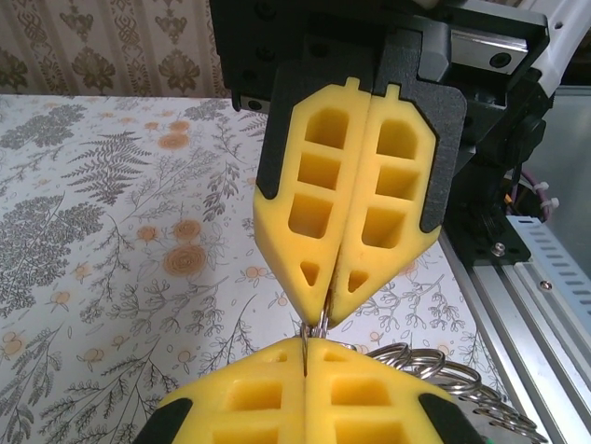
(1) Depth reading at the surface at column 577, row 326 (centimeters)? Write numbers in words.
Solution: Thirty-one centimetres.
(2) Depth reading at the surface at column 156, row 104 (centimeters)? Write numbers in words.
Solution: Fifty-seven centimetres.
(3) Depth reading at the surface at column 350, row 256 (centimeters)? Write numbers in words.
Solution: Nine centimetres.
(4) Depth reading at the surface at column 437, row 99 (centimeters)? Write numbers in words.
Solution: Ten centimetres.
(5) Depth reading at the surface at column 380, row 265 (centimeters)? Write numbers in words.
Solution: Nine centimetres.
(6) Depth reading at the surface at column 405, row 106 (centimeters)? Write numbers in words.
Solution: Ten centimetres.
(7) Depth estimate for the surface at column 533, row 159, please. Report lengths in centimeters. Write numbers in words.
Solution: Fifty centimetres.
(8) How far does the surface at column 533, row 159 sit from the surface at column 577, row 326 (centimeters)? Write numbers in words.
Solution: Twenty-eight centimetres.
